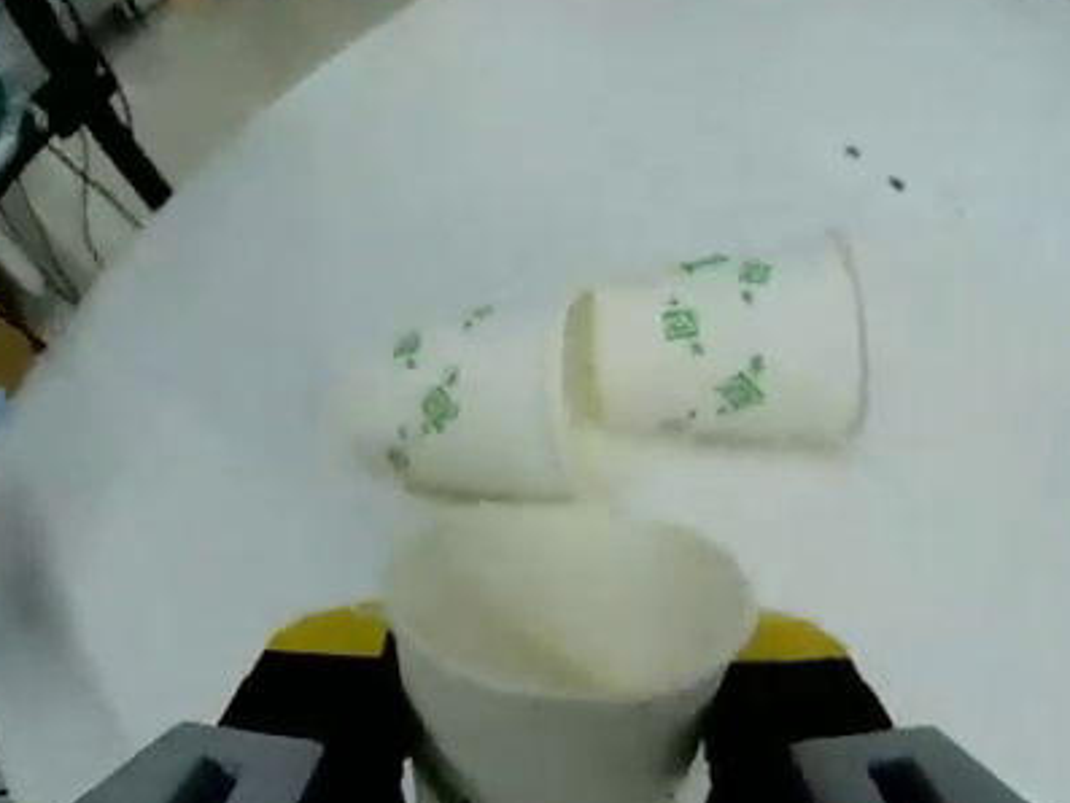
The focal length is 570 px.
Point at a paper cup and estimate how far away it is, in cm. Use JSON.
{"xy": [734, 348], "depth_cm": 16.1}
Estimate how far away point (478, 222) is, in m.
0.297
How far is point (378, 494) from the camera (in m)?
0.218
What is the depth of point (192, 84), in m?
2.884
